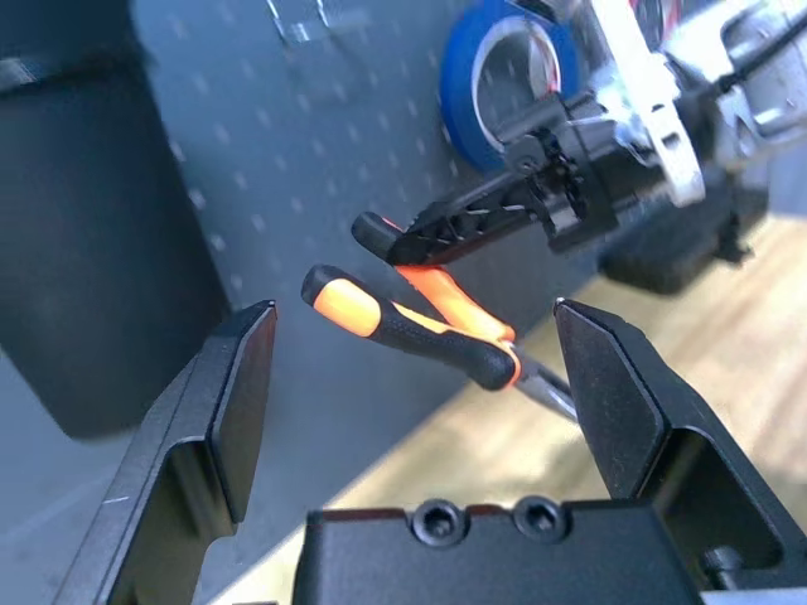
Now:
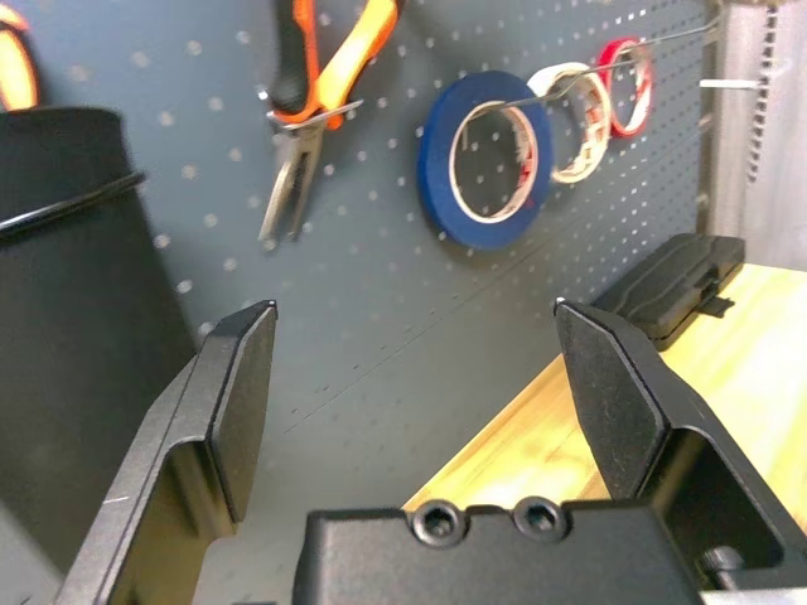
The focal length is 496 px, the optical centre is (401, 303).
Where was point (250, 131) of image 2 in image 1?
[263, 47]
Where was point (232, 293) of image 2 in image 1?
[246, 210]
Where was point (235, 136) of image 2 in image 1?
[247, 52]
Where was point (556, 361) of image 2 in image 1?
hidden
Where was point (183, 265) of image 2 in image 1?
[198, 179]
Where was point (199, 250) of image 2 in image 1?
[214, 166]
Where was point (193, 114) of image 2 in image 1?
[205, 26]
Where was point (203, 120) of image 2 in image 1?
[215, 33]
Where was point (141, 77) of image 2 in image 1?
out of view
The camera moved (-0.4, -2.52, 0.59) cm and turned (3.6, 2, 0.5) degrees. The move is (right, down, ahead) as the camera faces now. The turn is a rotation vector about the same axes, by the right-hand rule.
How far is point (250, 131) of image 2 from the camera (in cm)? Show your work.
Match in image 1: (263, 47)
Lens distortion: small
Without the rotation = (263, 47) rotated by (-3.6, -2, -0.5) degrees = (246, 84)
Shift in y = 84 − 131 = -47 px
Pixels from centre = 84 − 303 = -219 px
Depth = (focal length × move down − pixels from centre × move ahead) ÷ shift = (496 × (-2.52) − (-219) × 0.59) ÷ (-47) = (-1249.92 − (-129.21)) ÷ (-47) = -1120.71 ÷ (-47) = 23.8 cm
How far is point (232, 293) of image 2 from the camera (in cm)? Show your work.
Match in image 1: (246, 210)
Lens distortion: small
Without the rotation = (246, 210) rotated by (-3.6, -2, -0.5) degrees = (228, 242)
Shift in y = 242 − 293 = -51 px
Pixels from centre = 242 − 303 = -61 px
Depth = (focal length × move down − pixels from centre × move ahead) ÷ shift = (496 × (-2.52) − (-61) × 0.59) ÷ (-51) = (-1249.92 − (-35.99)) ÷ (-51) = -1213.93 ÷ (-51) = 23.8 cm
